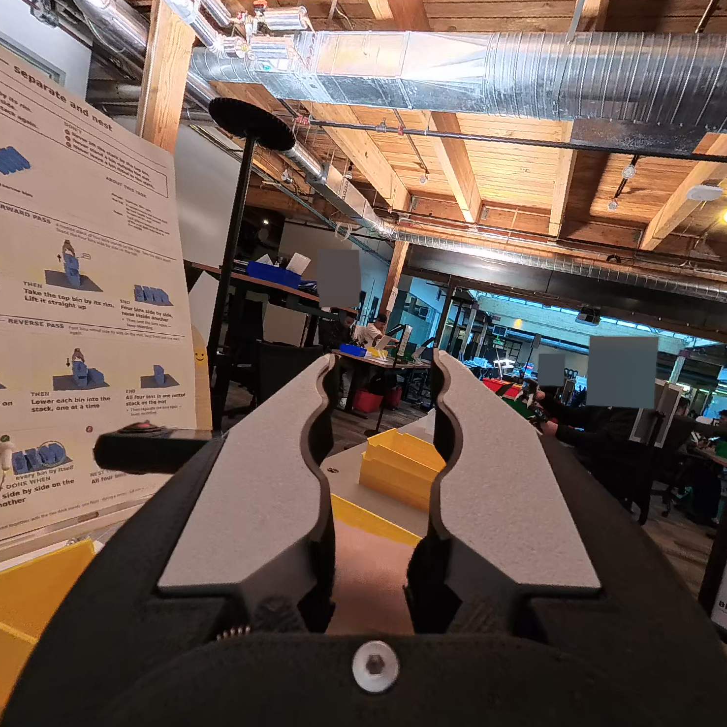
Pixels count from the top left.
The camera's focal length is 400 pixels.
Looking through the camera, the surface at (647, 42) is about two hundred centimetres away.
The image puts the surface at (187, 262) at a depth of two hundred ninety-two centimetres.
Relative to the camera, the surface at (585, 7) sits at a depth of two hundred twenty-five centimetres.
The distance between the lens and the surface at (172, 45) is two hundred seventy-eight centimetres.
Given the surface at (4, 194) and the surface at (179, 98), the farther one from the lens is the surface at (179, 98).
